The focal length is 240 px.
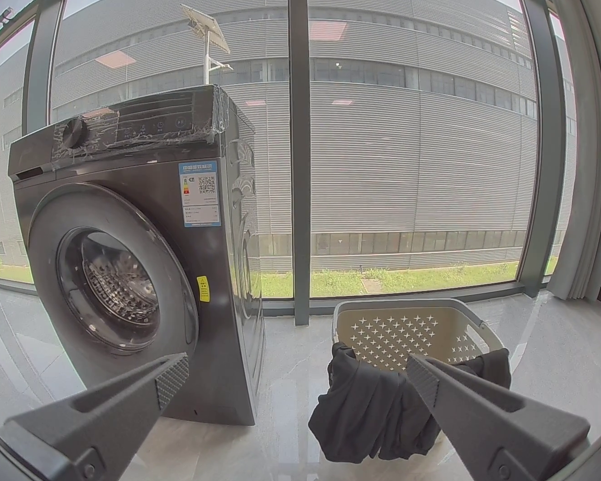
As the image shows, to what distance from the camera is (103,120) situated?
31.2 cm

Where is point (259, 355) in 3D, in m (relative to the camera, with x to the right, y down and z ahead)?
(-0.132, 0.372, 0.707)

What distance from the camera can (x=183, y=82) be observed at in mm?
853

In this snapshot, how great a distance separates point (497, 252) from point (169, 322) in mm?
1656

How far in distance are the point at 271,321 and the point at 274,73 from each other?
1.125m

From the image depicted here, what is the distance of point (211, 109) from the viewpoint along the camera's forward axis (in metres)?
0.323

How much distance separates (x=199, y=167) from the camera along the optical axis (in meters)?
0.351

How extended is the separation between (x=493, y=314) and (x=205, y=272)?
141.1 centimetres

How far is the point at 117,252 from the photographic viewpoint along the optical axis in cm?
44.6

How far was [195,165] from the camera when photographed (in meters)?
0.349

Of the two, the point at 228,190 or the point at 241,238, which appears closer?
the point at 228,190

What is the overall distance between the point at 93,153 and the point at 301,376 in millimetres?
871

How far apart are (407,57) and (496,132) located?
2.067 ft

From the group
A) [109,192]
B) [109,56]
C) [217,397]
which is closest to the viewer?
[109,192]

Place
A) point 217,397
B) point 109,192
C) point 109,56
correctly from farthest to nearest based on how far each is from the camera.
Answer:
point 109,56, point 217,397, point 109,192

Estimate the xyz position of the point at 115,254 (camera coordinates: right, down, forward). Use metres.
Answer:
(-0.422, 0.034, 0.448)

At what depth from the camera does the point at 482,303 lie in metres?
1.139

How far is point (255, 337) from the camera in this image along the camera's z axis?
0.642 meters

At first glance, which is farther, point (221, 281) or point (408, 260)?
point (408, 260)

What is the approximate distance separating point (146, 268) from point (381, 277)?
1.077 meters

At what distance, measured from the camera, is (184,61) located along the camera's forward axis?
2.700ft

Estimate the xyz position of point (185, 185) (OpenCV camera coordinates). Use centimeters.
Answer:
(-18.9, -9.1, 35.8)

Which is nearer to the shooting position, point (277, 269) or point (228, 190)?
point (228, 190)
